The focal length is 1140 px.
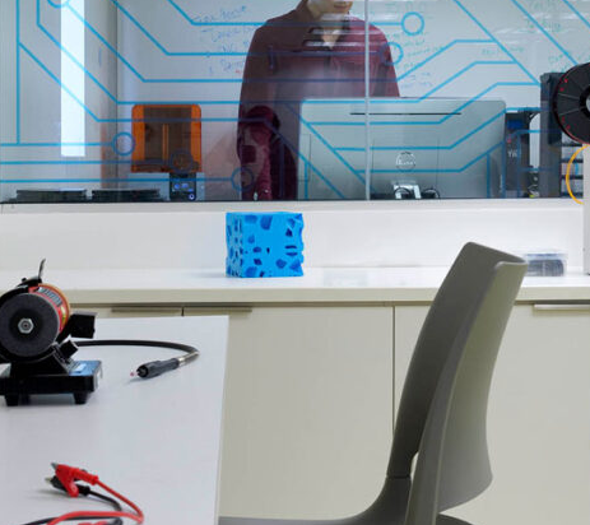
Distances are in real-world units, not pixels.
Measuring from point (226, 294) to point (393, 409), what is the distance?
0.49 meters

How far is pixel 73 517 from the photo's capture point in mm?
1030

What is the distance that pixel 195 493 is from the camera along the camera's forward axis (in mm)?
1116

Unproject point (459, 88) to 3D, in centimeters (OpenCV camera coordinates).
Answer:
(50, -53, 339)

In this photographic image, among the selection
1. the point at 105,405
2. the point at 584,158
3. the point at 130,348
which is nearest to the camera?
the point at 105,405

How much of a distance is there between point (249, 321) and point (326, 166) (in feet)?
2.66

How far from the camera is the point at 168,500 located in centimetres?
110

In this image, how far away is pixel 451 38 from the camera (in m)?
3.38

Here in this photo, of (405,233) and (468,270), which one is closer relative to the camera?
(468,270)

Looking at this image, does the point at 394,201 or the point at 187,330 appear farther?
the point at 394,201

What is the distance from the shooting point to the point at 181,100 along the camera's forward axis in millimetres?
3386

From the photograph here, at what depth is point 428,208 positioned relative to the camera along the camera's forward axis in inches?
132

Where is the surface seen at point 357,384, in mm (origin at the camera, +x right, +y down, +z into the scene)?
(152, 293, 2752)

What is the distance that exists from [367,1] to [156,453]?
2.35 metres

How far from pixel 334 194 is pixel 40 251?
865 mm

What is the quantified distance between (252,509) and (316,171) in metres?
1.09

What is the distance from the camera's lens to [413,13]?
3377 mm

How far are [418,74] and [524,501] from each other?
4.34 feet

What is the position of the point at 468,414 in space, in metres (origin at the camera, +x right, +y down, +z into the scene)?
(0.25, 0.22, 1.66)

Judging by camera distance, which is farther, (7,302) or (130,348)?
(130,348)

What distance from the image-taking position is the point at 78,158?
3.37 m

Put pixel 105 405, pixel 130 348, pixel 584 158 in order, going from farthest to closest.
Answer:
pixel 584 158
pixel 130 348
pixel 105 405

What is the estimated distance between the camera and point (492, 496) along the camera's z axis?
9.08 feet
